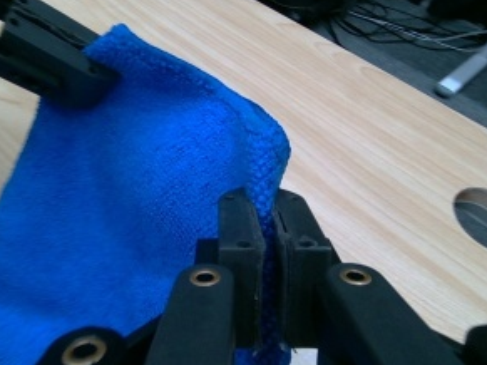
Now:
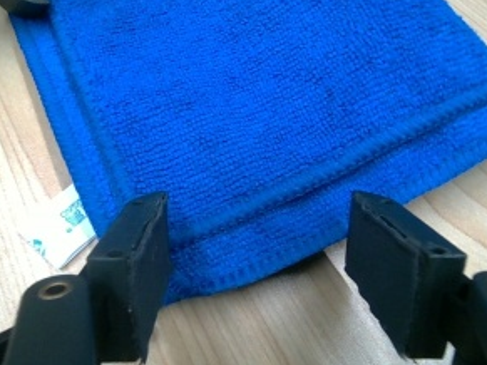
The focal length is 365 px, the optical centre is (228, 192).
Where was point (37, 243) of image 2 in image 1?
out of view
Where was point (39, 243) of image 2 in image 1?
out of view
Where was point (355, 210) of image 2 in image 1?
on the gripper
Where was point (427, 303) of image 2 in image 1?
on the gripper
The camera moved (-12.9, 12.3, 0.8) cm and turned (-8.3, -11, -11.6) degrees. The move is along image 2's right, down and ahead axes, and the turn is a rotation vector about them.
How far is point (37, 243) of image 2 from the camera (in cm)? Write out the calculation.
Match in image 1: out of view, so can't triangulate
Estimated depth ≈ 11.3 cm
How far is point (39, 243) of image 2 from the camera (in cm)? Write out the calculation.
Match in image 1: out of view, so can't triangulate
Estimated depth ≈ 11.3 cm
